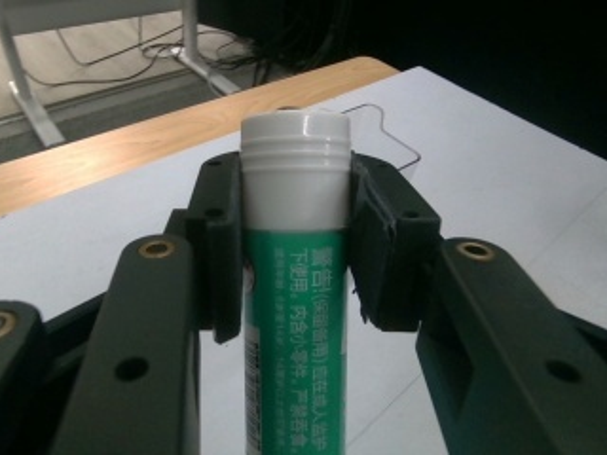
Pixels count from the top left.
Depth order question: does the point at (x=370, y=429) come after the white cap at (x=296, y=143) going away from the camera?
yes
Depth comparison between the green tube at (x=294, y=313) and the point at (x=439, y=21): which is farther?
the point at (x=439, y=21)
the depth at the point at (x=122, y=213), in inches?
13.5 inches
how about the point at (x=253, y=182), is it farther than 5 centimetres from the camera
yes
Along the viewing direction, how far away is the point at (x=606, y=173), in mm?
521 millimetres
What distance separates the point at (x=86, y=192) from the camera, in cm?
35.1 centimetres
